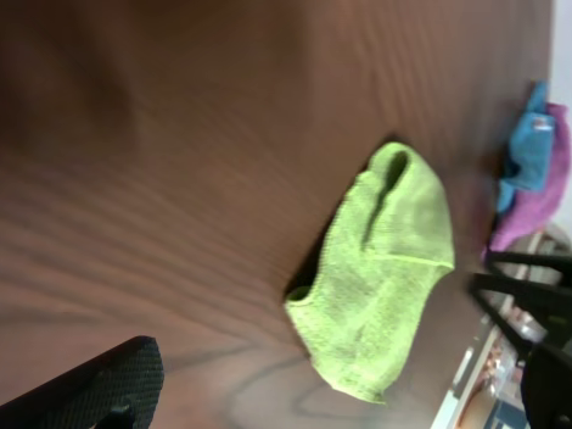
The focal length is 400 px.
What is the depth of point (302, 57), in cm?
20.3
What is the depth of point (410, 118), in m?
0.319
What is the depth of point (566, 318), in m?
0.248
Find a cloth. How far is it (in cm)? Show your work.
Location: (388, 250)
Opposite edges: (321, 375), (434, 174)
Apparent size = √((434 − 321)² + (375 − 174)²) = 231 px
Physical size ≈ 19.8 cm
Distance from the camera = focal length × physical size ÷ apparent size = 400 × 19.8 ÷ 231 = 34.3 cm
